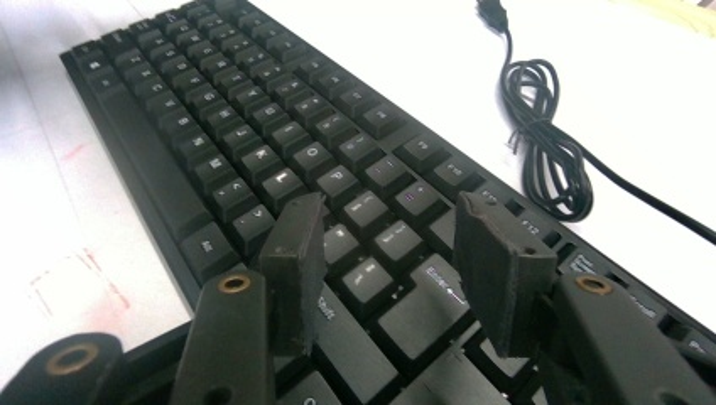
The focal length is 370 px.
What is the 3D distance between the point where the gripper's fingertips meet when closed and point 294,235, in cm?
4.0

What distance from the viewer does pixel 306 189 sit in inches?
6.16

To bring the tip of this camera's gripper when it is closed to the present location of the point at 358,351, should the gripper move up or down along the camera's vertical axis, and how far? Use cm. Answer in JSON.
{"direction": "down", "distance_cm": 4.1}

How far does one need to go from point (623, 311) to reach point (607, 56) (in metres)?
0.253

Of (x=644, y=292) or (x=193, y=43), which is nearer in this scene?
(x=644, y=292)

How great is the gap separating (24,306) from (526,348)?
7.33 inches

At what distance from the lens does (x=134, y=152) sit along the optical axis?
0.177m

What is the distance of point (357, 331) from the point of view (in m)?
0.119

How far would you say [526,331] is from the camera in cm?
7.4

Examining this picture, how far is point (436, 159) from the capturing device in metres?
0.162

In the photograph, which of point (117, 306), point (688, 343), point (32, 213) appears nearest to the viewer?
point (688, 343)

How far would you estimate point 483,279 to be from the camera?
83mm

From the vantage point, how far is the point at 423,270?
0.129 m

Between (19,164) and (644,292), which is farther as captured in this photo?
(19,164)

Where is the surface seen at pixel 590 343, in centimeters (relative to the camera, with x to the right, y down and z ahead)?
(3.5, 2.2, 5.5)

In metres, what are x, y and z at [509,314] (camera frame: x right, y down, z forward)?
(0.031, 0.023, 0.074)

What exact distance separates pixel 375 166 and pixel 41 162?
184mm

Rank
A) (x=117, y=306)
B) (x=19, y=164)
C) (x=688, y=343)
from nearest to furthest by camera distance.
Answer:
(x=688, y=343), (x=117, y=306), (x=19, y=164)

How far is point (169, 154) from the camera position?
0.175 metres

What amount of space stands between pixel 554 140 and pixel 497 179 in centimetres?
4.7

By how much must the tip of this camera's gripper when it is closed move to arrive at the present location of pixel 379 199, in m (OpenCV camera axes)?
(0.000, -0.007, 0.036)

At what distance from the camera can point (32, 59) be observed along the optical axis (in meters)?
0.261

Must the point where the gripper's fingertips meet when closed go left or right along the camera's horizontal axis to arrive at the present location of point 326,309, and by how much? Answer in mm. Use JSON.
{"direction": "left", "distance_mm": 19}

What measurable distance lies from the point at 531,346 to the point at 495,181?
0.295ft

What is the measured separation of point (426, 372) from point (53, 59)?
31.9 cm

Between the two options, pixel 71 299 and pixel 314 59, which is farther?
pixel 314 59

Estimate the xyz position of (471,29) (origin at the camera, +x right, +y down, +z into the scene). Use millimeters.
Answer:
(84, -127, 268)
